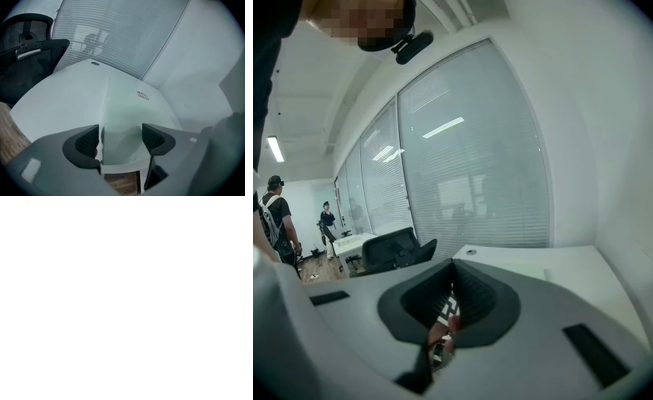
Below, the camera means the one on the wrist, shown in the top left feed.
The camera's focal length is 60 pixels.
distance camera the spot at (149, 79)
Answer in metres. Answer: About 0.579 m
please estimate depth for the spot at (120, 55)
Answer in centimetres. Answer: About 43.8 cm
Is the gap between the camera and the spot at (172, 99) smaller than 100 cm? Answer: Yes
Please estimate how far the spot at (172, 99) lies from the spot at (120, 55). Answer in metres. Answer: About 0.624 m
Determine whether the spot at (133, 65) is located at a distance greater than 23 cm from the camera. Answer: Yes
